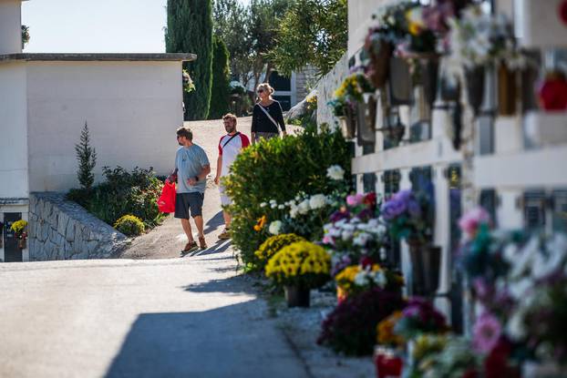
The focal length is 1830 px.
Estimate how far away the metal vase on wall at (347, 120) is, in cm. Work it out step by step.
Endpoints: (344, 105), (351, 140)
Real size ≈ 34.6 cm
Apparent size = √((351 − 344)² + (140 − 105)²) = 36 px
Depth = focal length × real size / apparent size = 1830 × 34.6 / 36 = 1758.8 cm
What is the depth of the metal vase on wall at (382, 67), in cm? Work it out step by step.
Endpoints: (384, 40), (376, 88)
Real size ≈ 35.4 cm
Apparent size = √((384 − 376)² + (88 − 40)²) = 49 px
Depth = focal length × real size / apparent size = 1830 × 35.4 / 49 = 1322.1 cm
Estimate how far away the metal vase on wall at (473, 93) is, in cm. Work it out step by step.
Endpoints: (475, 66), (474, 114)
Real size ≈ 25.4 cm
Apparent size = √((475 − 474)² + (114 − 66)²) = 48 px
Depth = focal length × real size / apparent size = 1830 × 25.4 / 48 = 968.4 cm
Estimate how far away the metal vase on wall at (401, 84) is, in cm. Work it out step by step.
Endpoints: (400, 57), (400, 105)
Real size ≈ 34.0 cm
Apparent size = 105 − 57 = 48 px
Depth = focal length × real size / apparent size = 1830 × 34.0 / 48 = 1296.2 cm
